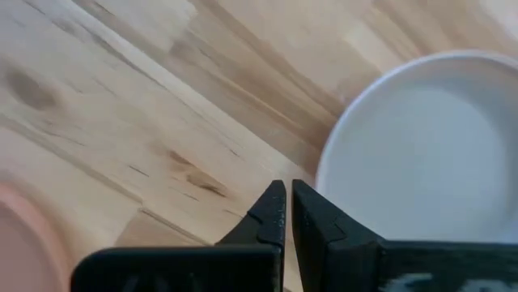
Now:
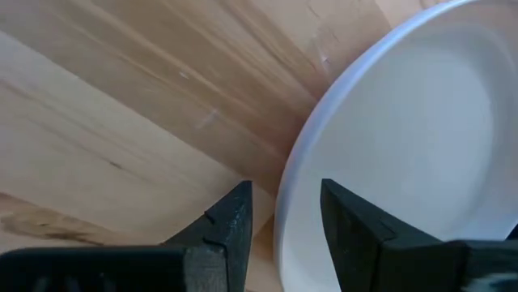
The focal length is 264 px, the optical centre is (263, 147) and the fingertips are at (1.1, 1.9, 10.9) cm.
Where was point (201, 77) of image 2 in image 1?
[274, 109]
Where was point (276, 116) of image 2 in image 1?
[316, 130]
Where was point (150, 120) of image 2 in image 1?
[249, 130]
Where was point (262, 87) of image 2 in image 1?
[306, 114]
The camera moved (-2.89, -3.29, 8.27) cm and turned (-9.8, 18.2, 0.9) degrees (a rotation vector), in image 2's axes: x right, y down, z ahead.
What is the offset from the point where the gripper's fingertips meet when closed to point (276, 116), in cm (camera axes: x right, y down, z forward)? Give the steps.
In image 1: (316, 130)
Lens distortion: small
With the camera's turn undone = (316, 130) rotated by (9.8, -18.2, -0.9) degrees = (231, 84)
Shift in x = 231 - 276 = -45 px
Pixels from centre = 231 - 263 = -32 px
Depth = (focal length * move right - pixels from centre * move ahead) / shift = (264 * (-2.89) - (-32) * 8.27) / (-45) = (-762.96 - (-264.64)) / (-45) = -498.32 / (-45) = 11.1 cm
Right of the camera = (x - centre x) * depth / focal length = (276 - 263) * 11.1 / 264 = 0.5 cm
Down from the camera = (y - centre y) * depth / focal length = (116 - 147) * 11.1 / 264 = -1.3 cm
Offset = (right, down, depth) - fingertips = (0.5, -1.3, 11.1) - (1.1, 1.9, 10.9) = (-0.6, -3.2, 0.2) cm
Would closing now pinch that exact spot? no
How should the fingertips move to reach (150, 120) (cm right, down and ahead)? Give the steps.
In image 1: (249, 130)
Lens distortion: small
With the camera's turn undone = (249, 130) rotated by (9.8, -18.2, -0.9) degrees = (158, 81)
Shift in y = 81 - 120 = -39 px
Pixels from centre = 81 - 147 = -66 px
Depth = (focal length * move down - pixels from centre * move ahead) / shift = (264 * (-3.29) - (-66) * 8.27) / (-39) = (-868.56 - (-545.82)) / (-39) = -322.74 / (-39) = 8.3 cm
Right of the camera = (x - centre x) * depth / focal length = (150 - 263) * 8.3 / 264 = -3.6 cm
Down from the camera = (y - centre y) * depth / focal length = (120 - 147) * 8.3 / 264 = -0.8 cm
Offset = (right, down, depth) - fingertips = (-3.6, -0.8, 8.3) - (1.1, 1.9, 10.9) = (-4.7, -2.7, -2.6) cm
Would closing now pinch that exact spot? no
